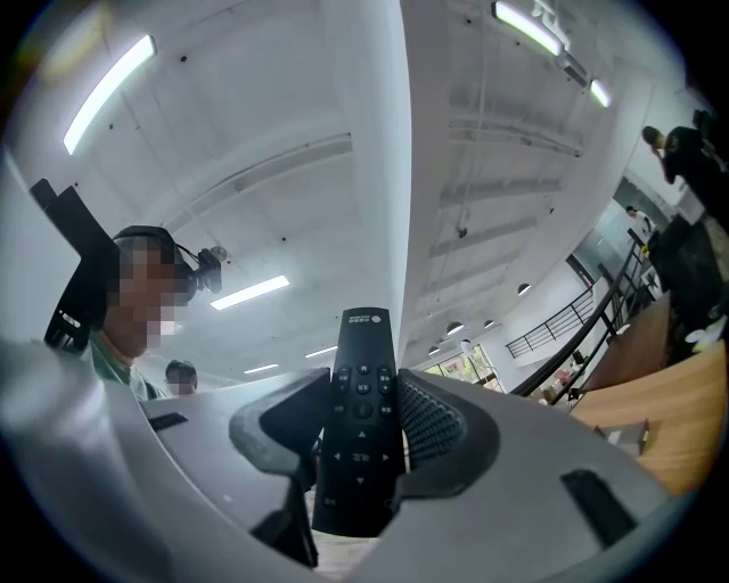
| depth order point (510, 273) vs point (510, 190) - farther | Point (510, 273). |
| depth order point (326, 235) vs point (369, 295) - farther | Point (369, 295). |
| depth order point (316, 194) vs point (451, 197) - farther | Point (451, 197). |
